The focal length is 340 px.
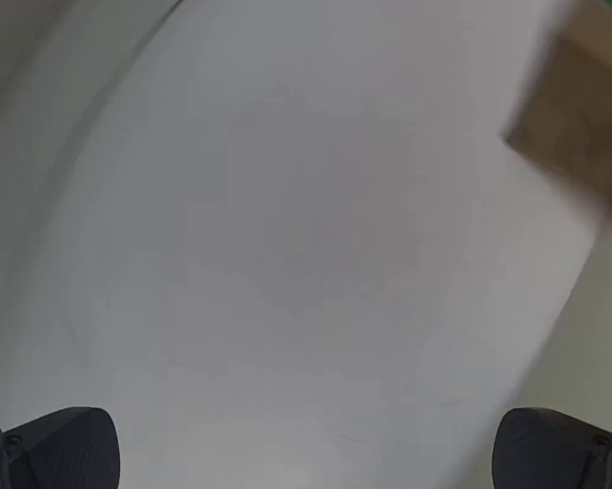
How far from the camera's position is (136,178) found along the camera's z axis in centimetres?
166.3

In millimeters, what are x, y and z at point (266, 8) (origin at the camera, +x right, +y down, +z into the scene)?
(-211, -1284, 1573)

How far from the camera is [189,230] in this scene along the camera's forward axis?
1.479m

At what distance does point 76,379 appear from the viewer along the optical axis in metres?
1.628

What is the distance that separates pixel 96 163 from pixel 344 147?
5.041 feet

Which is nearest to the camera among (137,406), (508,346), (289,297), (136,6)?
(508,346)

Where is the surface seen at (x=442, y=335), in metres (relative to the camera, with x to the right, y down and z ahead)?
(0.460, 0.307, 1.070)

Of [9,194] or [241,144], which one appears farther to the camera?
[9,194]

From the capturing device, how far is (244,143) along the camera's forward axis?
1460 mm

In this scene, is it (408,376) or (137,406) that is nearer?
(408,376)

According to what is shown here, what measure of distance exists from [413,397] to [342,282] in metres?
0.482

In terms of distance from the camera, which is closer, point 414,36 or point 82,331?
point 414,36

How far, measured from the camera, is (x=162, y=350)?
143.2cm

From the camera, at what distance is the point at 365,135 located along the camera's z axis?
4.218 ft

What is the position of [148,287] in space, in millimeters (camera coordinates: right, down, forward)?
(-750, 204, 1515)

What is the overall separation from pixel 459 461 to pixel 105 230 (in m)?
1.987

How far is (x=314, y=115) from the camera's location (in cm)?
137.1

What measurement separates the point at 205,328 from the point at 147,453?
77.6 centimetres

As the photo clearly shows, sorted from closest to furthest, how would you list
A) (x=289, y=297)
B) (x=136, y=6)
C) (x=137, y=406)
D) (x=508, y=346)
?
(x=508, y=346) → (x=289, y=297) → (x=137, y=406) → (x=136, y=6)

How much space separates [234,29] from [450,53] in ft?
3.748

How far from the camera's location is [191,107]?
5.290 ft

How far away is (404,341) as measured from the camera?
1.109 metres

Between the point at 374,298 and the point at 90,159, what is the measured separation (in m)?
1.898
